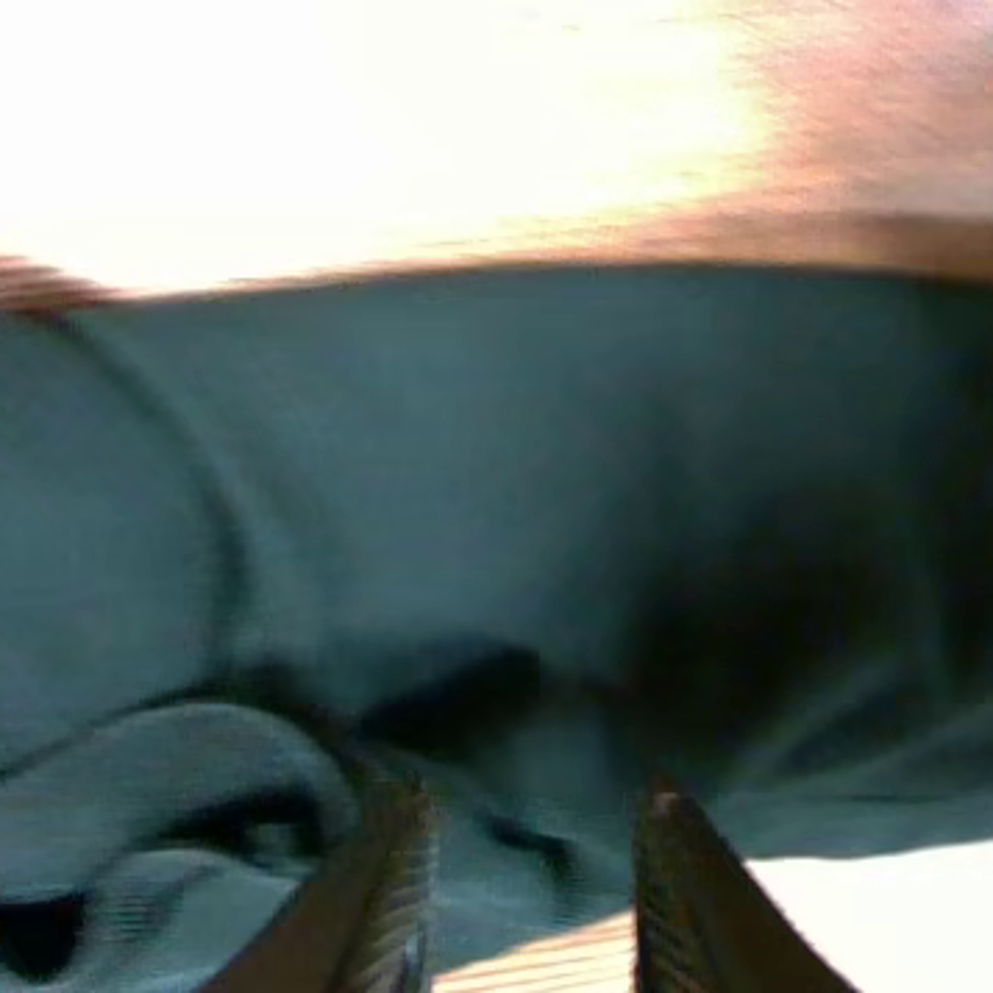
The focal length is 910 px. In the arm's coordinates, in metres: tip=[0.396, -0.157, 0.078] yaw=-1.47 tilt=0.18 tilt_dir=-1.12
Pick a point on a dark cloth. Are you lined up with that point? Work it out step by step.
Dark cloth: pixel (763, 493)
Where the gripper would land: (464, 506)
Gap right in the picture ≈ 0.059 m
Gap up in the picture ≈ -0.001 m
Picture right, in the arm's axes = (cos(yaw), sin(yaw)) = (cos(-1.47), sin(-1.47)) = (0.101, -0.995)
Picture up, in the arm's axes = (-sin(yaw), cos(yaw)) = (0.995, 0.101)
Move = gap right × picture right + gap up × picture up = 0.059 × (0.101, -0.995) + (-0.001) × (0.995, 0.101) = (0.005, -0.059) m
Target = tip + move = (0.396, -0.157) + (0.005, -0.059) = (0.401, -0.216) m
Length of the move = √(0.005² + (-0.059)²) = 0.059 m
Lined up (within 0.02 m)? 0.059 ≥ 0.02, so no
